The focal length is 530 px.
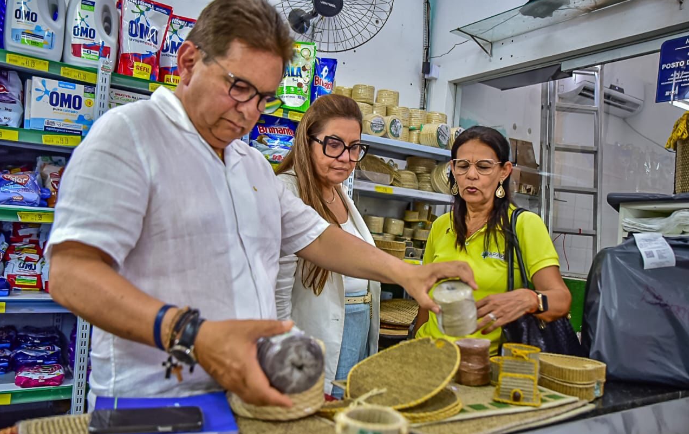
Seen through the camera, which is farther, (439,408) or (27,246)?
(27,246)

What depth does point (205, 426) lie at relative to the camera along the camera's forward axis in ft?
3.09

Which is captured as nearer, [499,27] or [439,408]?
[439,408]

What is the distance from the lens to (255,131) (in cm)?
316

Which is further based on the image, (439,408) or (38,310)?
(38,310)

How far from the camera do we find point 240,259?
3.87 feet

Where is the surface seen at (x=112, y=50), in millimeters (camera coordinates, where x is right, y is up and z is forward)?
(-1174, 844, 2690)

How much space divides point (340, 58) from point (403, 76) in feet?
2.32

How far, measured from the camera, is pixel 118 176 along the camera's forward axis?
1023mm

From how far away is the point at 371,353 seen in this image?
2338mm

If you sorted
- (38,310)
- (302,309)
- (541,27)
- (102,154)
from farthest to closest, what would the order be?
1. (541,27)
2. (38,310)
3. (302,309)
4. (102,154)

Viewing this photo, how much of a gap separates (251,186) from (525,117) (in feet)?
13.2

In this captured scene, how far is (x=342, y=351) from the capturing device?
213 centimetres

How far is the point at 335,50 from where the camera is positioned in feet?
13.3

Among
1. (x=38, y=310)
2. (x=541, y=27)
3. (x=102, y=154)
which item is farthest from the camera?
(x=541, y=27)

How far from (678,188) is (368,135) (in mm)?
1911

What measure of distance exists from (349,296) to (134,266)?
1194 millimetres

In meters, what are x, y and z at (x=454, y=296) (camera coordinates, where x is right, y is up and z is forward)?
(0.25, -0.18, 1.23)

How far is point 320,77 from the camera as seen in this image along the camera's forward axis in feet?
10.8

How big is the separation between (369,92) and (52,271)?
3256 mm

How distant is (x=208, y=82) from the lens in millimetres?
1160

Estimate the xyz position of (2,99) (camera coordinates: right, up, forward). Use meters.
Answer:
(-1.64, 0.56, 2.55)

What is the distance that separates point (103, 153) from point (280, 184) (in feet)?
1.88
